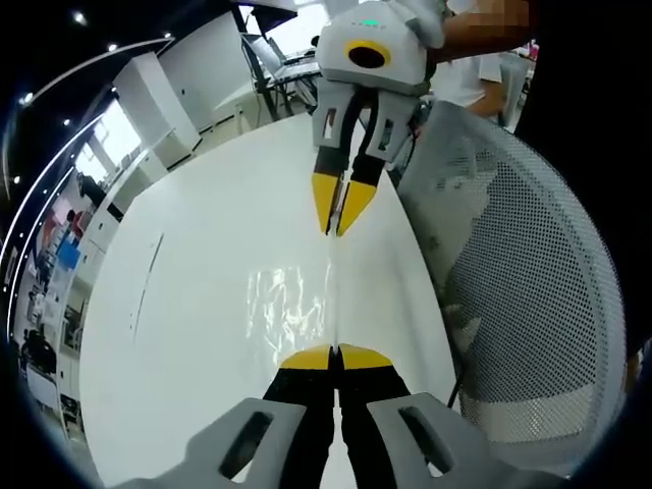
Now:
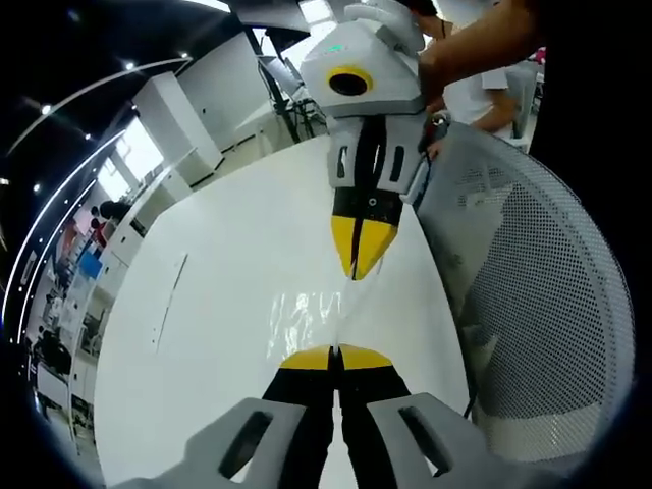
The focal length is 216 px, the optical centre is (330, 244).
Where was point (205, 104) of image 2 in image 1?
[184, 84]
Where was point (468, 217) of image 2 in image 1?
[451, 198]
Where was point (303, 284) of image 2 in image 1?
[280, 261]
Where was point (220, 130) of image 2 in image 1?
[199, 111]
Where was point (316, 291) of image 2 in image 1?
[293, 265]
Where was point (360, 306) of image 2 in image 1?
[339, 284]
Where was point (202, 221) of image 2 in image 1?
[178, 201]
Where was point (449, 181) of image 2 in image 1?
[433, 162]
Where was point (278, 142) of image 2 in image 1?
[257, 122]
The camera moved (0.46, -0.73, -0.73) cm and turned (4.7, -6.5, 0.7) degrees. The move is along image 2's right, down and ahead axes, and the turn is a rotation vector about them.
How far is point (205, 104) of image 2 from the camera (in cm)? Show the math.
Same point in image 1: (184, 84)
Lens distortion: too large to triangulate
Estimated depth ≈ 337.9 cm
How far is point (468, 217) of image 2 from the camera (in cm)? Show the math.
Same point in image 1: (451, 198)
Lens distortion: too large to triangulate
Estimated depth ≈ 22.9 cm
